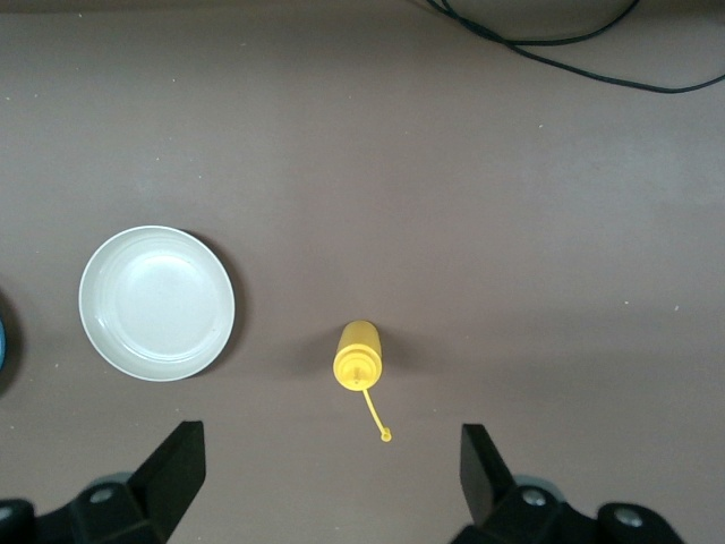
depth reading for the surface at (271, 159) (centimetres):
55.0
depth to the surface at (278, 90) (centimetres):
54.3
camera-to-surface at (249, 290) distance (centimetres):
56.6
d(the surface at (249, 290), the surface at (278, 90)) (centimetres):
25.5
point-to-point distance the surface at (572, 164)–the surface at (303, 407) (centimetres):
46.4
